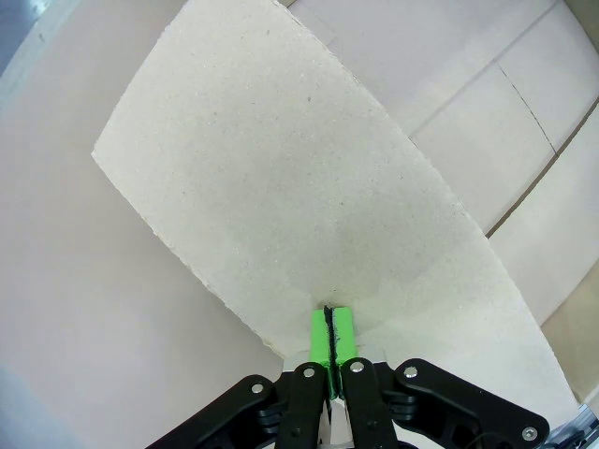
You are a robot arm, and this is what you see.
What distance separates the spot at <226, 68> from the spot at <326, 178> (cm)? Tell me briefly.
roughly 5.6cm
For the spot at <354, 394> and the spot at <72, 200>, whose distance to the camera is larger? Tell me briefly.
the spot at <72, 200>
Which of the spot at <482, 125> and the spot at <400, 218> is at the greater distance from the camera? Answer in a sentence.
The farther one is the spot at <482, 125>.
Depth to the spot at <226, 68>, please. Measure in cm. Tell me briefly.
About 11.5cm.
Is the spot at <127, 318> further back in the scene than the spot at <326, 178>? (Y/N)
Y
